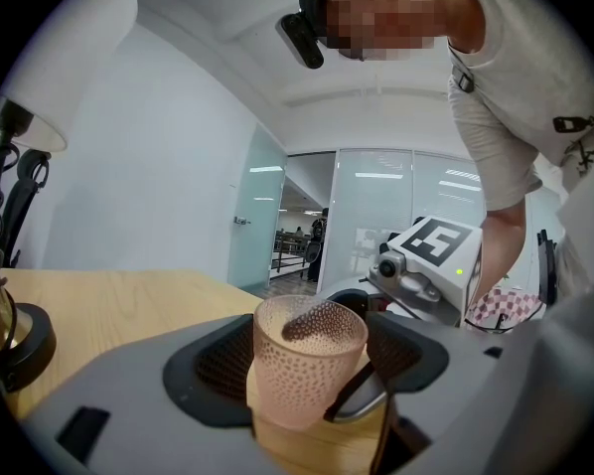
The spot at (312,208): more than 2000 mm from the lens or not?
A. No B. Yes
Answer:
B
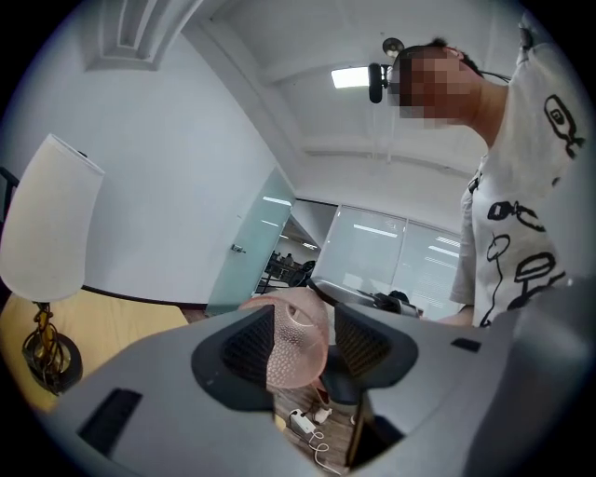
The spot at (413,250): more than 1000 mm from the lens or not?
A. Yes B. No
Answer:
A
